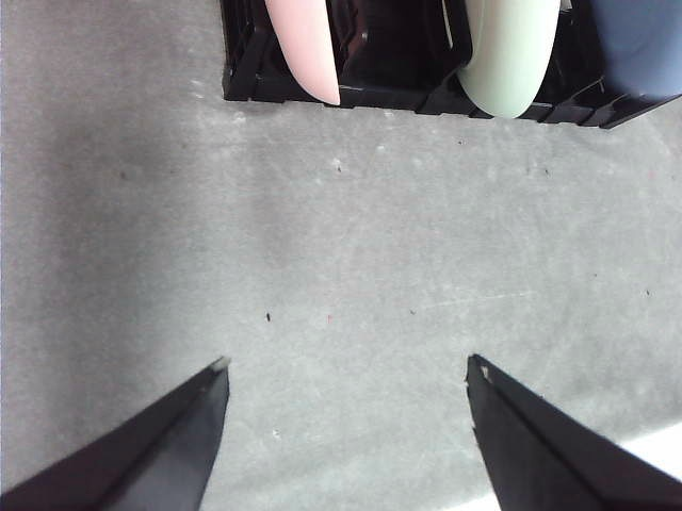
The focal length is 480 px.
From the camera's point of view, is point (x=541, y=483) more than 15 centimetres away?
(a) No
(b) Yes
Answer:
a
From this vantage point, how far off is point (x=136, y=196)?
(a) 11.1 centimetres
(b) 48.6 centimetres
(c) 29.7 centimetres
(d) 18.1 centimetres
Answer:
c
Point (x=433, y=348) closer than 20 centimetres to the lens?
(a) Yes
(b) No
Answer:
b
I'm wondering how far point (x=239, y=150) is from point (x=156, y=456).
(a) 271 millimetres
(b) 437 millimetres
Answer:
a
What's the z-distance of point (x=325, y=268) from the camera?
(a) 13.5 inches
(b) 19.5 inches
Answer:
a
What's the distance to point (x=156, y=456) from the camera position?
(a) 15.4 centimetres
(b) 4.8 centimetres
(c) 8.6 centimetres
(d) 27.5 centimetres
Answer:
c
